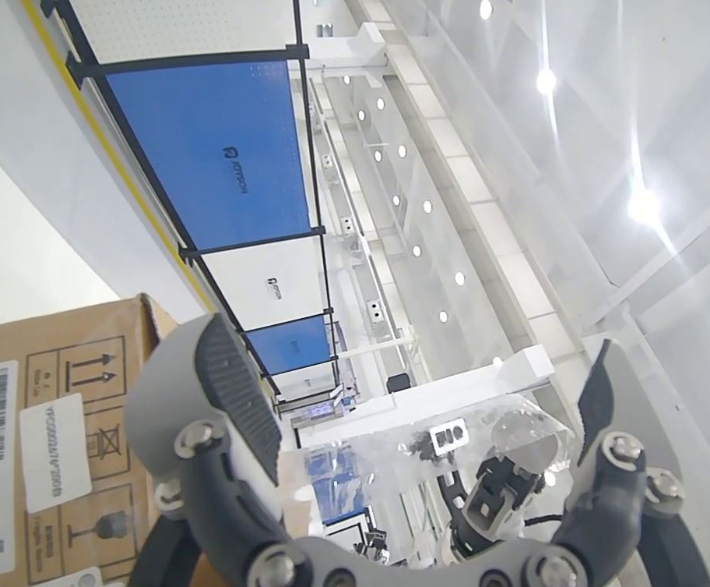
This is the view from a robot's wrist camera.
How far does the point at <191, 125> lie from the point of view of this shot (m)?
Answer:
approximately 2.401 metres
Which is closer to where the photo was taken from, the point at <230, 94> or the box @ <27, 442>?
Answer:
the box @ <27, 442>
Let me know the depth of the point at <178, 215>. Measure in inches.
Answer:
approximately 115.0 inches
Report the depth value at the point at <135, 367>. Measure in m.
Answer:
approximately 0.208 metres
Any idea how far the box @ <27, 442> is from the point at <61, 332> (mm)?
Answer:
approximately 56 millimetres
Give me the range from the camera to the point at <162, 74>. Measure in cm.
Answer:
approximately 214.1 centimetres
